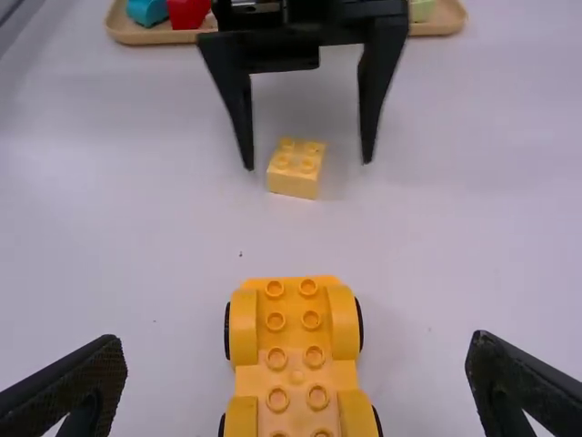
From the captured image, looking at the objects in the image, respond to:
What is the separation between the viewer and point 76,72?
0.325 m

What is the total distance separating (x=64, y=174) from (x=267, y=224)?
5.92 inches

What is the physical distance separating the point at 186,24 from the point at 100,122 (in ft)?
0.464

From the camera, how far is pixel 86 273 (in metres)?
0.200

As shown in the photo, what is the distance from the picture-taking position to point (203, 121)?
11.12 inches

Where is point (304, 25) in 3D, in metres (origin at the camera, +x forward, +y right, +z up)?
(0.195, 0.007, 0.108)

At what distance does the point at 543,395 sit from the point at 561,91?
1.134ft

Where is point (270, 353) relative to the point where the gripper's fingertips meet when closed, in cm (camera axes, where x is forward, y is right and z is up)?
(5.7, -1.0, -2.1)

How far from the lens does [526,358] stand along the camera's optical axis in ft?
0.244

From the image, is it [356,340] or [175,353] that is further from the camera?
[175,353]

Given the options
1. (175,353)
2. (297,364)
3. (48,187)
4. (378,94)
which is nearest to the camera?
(297,364)

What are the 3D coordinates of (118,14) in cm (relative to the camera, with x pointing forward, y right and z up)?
(37.7, -18.6, 22.3)

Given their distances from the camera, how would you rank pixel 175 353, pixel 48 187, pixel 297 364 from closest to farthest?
pixel 297 364, pixel 175 353, pixel 48 187

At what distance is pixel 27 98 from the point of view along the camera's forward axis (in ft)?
0.983

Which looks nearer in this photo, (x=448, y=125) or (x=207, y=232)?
(x=207, y=232)

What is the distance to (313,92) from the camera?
0.307m

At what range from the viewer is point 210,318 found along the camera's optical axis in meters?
0.184

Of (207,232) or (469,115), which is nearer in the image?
(207,232)

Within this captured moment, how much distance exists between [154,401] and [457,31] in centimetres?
43.2

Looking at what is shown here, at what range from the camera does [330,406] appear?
14.0 centimetres

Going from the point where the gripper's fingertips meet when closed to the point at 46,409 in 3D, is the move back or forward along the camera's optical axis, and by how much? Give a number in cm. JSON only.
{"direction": "back", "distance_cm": 2.8}

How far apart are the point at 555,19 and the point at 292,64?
1.220 ft

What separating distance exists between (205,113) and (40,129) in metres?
0.128

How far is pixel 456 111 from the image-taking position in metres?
0.293

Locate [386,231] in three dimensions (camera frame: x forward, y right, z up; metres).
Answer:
(0.218, 0.058, -0.006)

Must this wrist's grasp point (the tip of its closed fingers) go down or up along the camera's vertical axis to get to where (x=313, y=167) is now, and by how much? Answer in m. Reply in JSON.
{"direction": "up", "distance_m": 0.069}

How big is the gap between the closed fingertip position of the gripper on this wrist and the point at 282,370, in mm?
60
